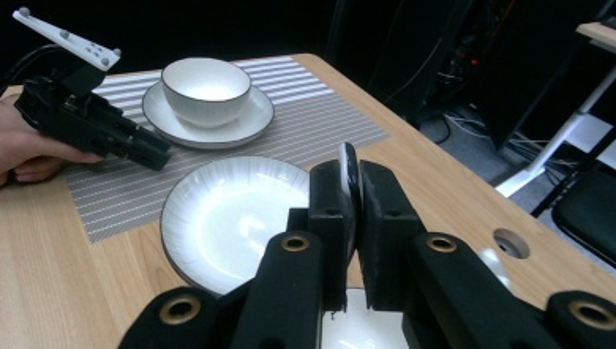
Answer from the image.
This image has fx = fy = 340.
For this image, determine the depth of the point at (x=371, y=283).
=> From where the picture was taken, the point at (x=371, y=283) is about 8.1 cm away.
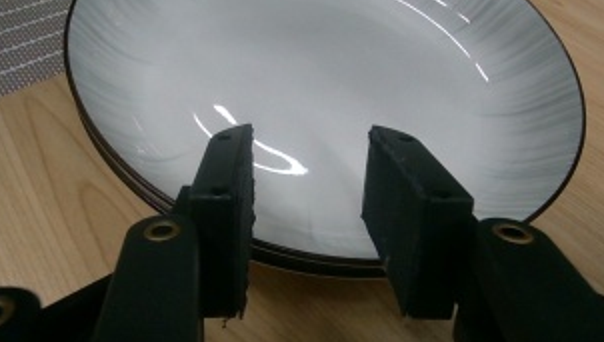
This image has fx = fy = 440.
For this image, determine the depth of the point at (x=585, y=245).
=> From where the picture was taken, the point at (x=585, y=245) is about 17.0 cm away.
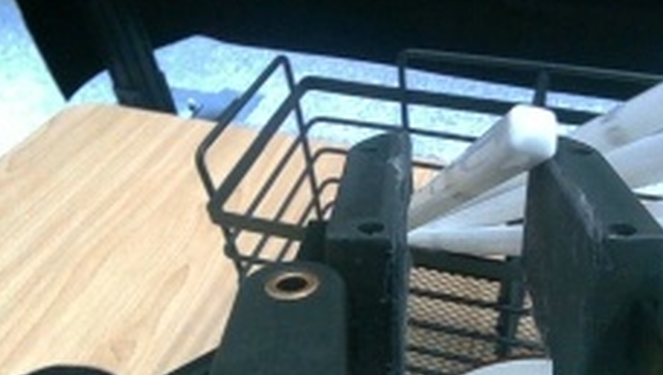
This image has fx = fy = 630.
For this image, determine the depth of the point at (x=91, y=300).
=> From where the picture was taken, the point at (x=91, y=300) is about 36.7 cm away.
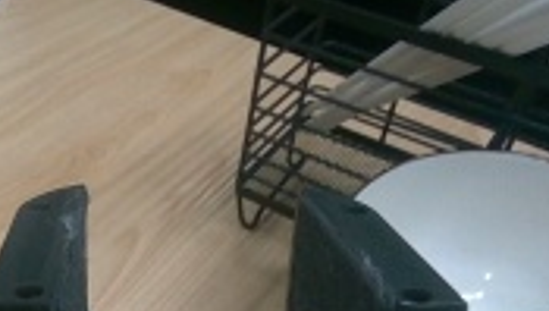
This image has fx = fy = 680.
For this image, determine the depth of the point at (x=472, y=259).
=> From where the picture was taken, the point at (x=472, y=259) is about 25.1 cm away.
